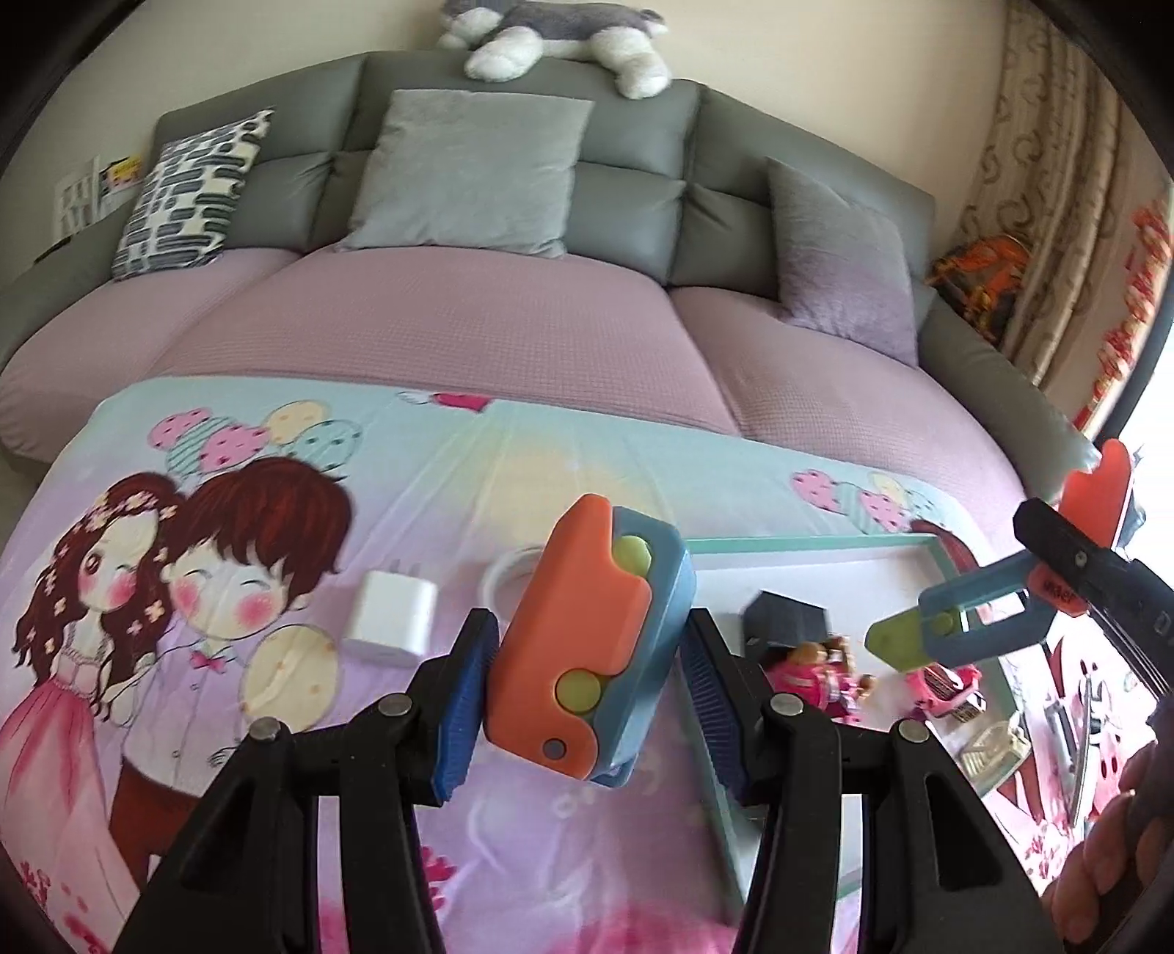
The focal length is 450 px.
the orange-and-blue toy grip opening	1.6 in
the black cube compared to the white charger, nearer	the white charger
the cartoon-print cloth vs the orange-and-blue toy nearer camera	the orange-and-blue toy
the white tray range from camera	12.6 in
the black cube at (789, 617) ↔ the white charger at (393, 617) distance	8.8 in
